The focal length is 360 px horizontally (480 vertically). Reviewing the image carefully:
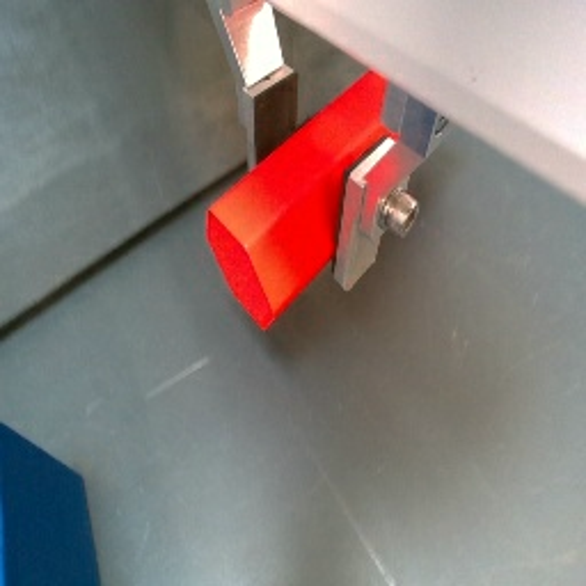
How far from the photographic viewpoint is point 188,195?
0.655ft

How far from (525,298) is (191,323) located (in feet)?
0.52

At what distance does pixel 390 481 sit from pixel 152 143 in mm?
168

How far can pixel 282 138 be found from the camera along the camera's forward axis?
0.15 m

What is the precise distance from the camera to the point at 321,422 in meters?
0.15

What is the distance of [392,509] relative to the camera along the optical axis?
5.16 inches

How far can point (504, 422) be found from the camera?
5.62 inches

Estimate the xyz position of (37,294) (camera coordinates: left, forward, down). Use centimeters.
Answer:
(12.2, 17.4, 0.0)

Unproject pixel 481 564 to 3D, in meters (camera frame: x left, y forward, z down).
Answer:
(-0.067, 0.122, 0.069)

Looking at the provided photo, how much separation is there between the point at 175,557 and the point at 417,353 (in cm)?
11.5

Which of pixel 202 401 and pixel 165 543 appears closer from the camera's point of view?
pixel 165 543

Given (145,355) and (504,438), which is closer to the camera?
(504,438)

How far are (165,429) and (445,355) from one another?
12.3cm

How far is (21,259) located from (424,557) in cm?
19.8

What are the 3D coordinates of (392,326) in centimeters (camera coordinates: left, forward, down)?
(-4.9, 16.5, 1.1)

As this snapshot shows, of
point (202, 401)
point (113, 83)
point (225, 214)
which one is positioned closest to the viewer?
point (225, 214)

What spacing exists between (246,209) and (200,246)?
0.07 m

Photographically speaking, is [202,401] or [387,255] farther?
[387,255]

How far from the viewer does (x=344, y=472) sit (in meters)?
0.14

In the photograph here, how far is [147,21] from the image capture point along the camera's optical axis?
0.18 metres

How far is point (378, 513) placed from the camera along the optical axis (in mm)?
131

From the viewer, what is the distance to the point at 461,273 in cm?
17.7

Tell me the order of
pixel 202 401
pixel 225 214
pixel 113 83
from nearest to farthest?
1. pixel 225 214
2. pixel 202 401
3. pixel 113 83
